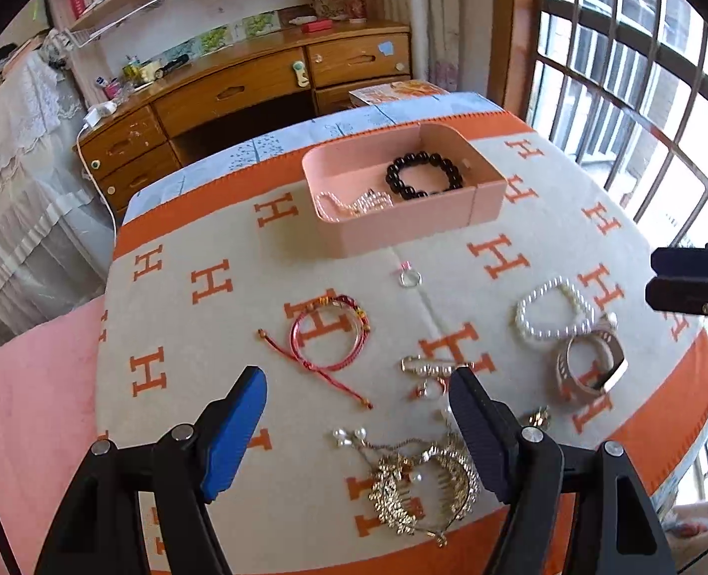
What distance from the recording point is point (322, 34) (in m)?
0.698

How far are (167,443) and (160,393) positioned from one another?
8.12 inches

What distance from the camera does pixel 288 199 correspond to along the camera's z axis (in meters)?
0.338

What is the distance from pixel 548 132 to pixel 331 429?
1.083 meters

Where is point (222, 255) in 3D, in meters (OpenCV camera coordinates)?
(-0.139, -0.035, 0.303)

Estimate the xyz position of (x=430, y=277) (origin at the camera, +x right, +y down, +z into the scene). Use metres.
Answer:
(0.066, -0.009, 0.258)

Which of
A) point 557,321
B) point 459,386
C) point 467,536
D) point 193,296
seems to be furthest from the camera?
point 193,296

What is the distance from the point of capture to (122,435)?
0.661ft

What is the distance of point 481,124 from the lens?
0.397m

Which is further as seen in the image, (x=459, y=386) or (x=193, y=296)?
(x=193, y=296)

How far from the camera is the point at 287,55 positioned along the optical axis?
70.3 cm

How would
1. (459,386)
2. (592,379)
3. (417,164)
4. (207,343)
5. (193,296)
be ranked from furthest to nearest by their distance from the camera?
(417,164) > (193,296) > (207,343) > (592,379) > (459,386)

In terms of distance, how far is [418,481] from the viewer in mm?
171

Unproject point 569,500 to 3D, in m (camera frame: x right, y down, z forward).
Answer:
(0.157, 0.154, 0.139)

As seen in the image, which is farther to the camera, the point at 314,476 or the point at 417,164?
the point at 417,164

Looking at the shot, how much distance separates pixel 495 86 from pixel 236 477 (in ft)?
3.415

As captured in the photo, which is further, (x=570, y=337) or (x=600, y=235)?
(x=600, y=235)

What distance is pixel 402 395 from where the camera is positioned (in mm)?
207

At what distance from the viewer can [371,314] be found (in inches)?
9.65

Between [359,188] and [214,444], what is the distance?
1.004 feet

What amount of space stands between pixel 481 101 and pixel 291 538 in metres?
0.657

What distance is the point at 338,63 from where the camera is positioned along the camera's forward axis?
2.515ft

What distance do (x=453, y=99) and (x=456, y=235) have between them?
1.157ft
